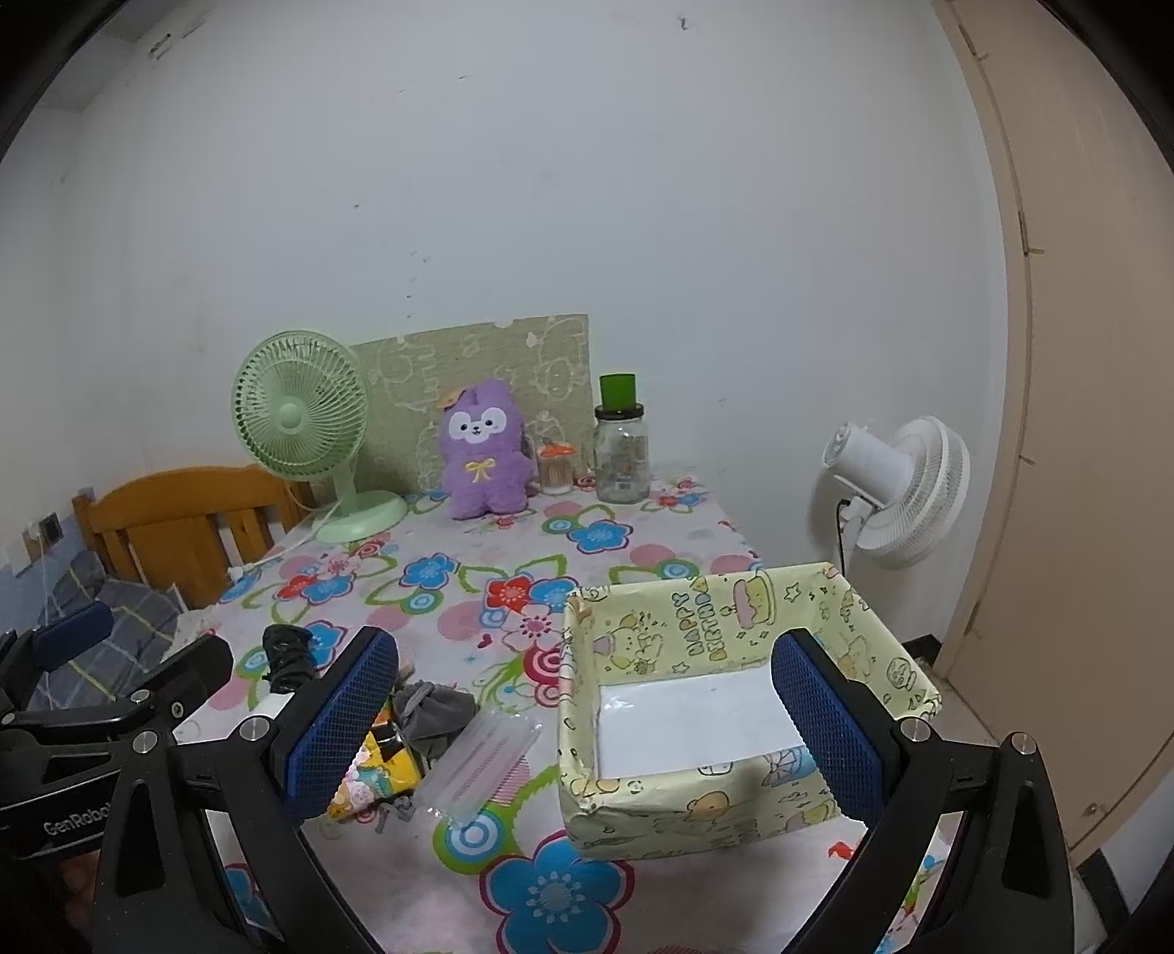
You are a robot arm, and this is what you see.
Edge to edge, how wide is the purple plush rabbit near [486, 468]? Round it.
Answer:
5 inches
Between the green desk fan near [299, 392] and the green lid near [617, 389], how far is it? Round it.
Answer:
17 inches
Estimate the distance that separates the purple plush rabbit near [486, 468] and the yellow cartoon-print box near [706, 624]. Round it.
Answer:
18 inches
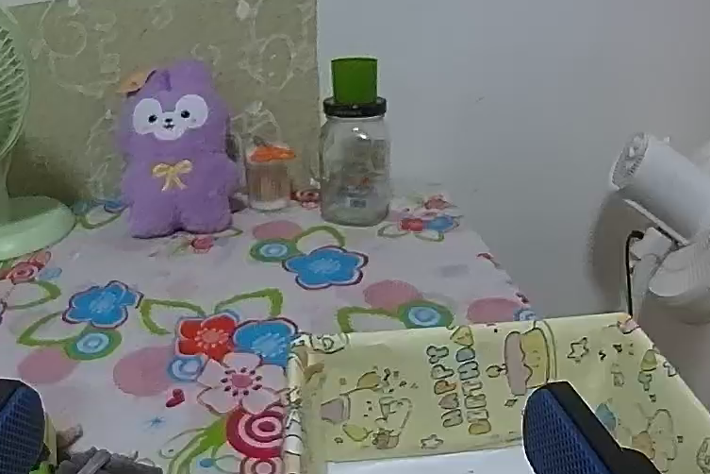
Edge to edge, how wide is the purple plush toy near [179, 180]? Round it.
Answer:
5 inches
